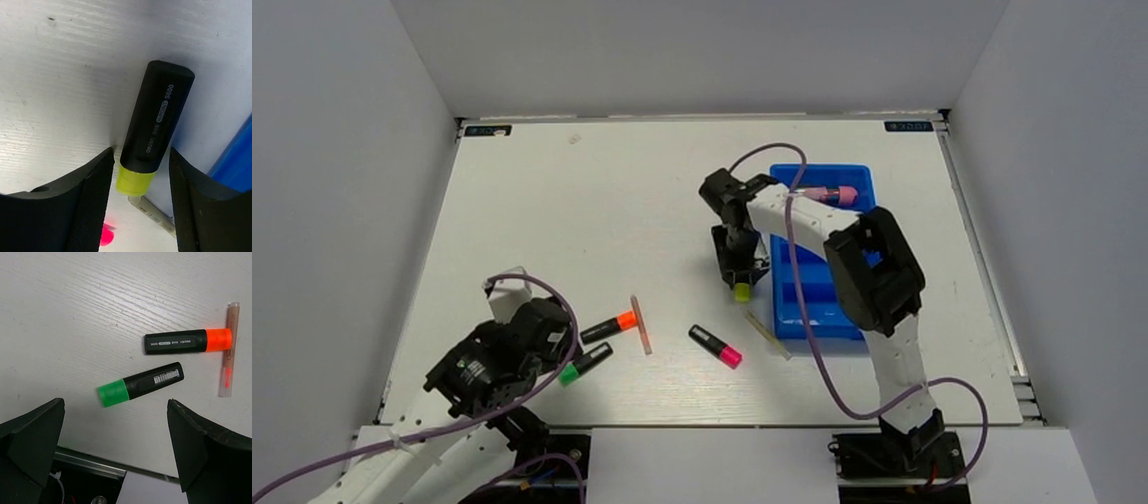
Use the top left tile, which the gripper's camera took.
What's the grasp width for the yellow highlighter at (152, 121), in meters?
Roughly 0.025 m
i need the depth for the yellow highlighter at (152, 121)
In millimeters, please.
Roughly 112 mm
